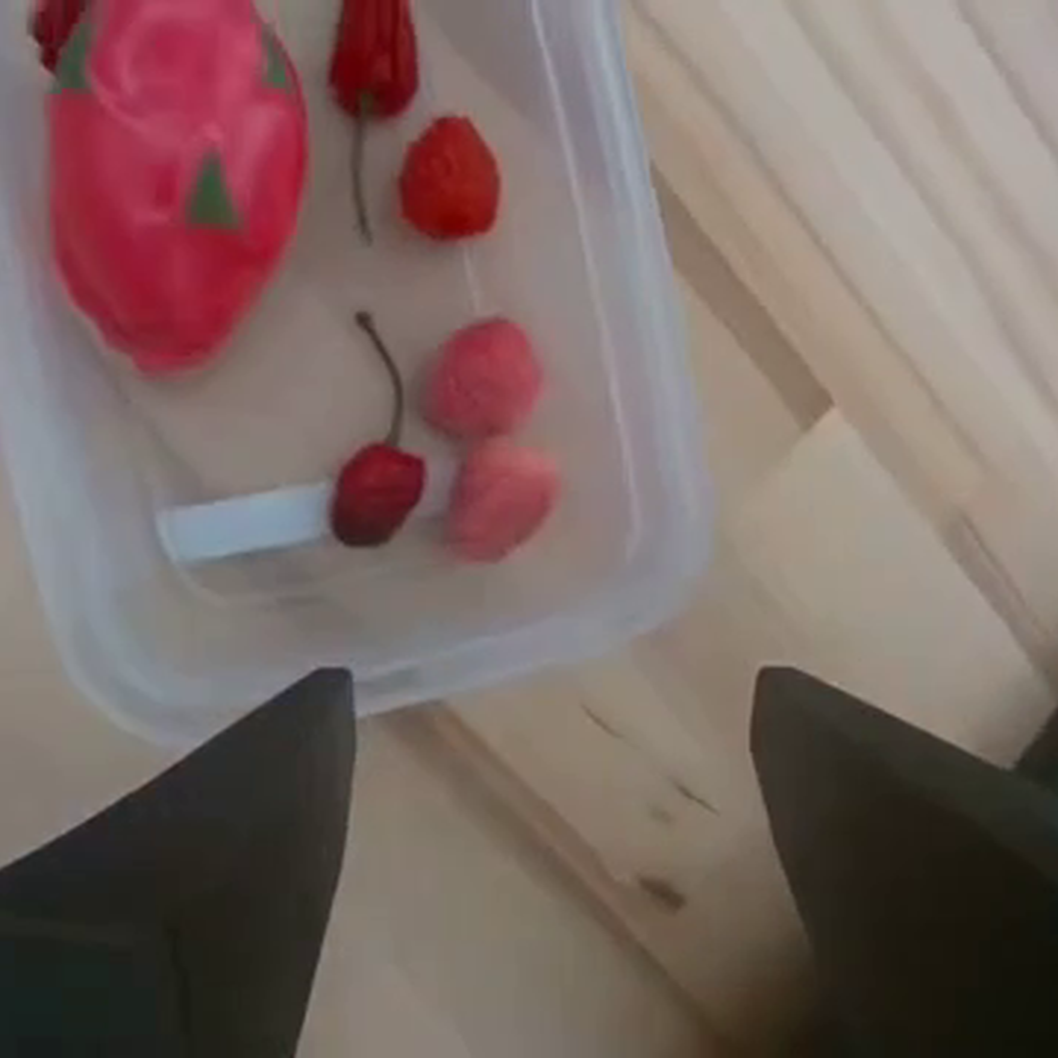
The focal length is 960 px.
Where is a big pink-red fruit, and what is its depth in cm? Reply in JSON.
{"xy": [174, 163], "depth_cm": 16.5}
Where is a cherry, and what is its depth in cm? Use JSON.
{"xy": [383, 489], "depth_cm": 20.4}
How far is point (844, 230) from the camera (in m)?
0.27
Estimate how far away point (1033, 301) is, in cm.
28.8
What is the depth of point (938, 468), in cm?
27.3
